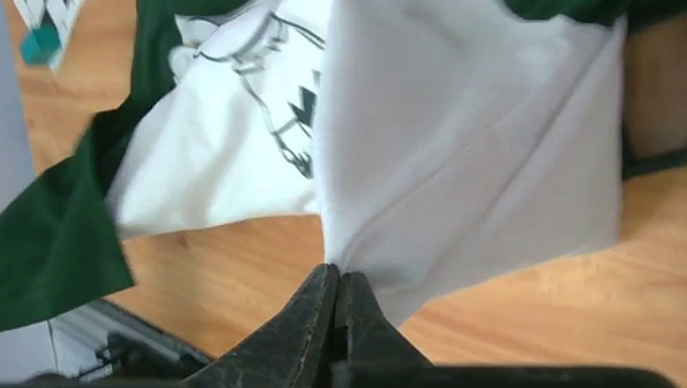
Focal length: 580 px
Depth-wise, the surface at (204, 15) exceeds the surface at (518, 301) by 119 millimetres.
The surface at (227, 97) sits 389 millimetres from the camera.
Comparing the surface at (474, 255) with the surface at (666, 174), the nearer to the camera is the surface at (474, 255).
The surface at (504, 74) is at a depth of 230 millimetres.
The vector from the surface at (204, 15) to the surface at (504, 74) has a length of 290 millimetres.
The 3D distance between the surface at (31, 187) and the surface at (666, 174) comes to 438 millimetres.
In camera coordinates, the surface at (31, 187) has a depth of 458 millimetres.
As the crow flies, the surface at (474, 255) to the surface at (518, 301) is 158 millimetres.
